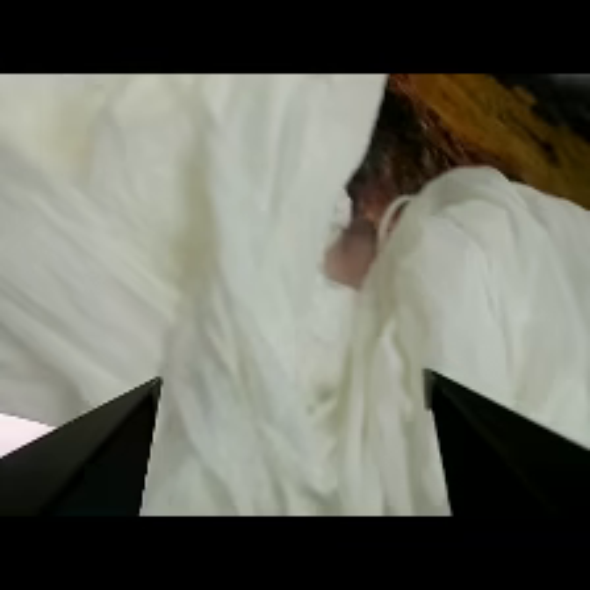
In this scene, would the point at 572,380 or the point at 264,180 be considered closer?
the point at 264,180

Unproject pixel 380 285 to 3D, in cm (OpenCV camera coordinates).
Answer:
(7.1, -1.3, 42.7)

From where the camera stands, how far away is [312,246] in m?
0.377

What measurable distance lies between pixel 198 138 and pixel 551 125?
0.986 ft

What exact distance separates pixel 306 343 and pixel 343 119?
0.140 metres

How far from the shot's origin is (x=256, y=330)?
1.147 ft

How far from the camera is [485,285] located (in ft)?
1.447

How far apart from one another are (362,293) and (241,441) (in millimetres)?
133

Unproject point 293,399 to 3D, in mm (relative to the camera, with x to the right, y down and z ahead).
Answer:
(10, 55, 371)

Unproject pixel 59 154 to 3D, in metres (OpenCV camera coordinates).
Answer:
(-0.117, -0.082, 0.343)

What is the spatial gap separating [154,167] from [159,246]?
0.044m

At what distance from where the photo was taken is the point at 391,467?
404 mm

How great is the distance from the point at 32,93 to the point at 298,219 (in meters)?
0.163

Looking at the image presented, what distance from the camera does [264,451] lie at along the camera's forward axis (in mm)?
368

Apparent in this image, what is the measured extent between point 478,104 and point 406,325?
182 mm

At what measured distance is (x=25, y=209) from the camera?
33.0 cm

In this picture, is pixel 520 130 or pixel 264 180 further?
pixel 520 130

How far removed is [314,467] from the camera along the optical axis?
383 millimetres

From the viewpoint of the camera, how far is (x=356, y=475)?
390mm

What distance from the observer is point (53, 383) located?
0.358 meters
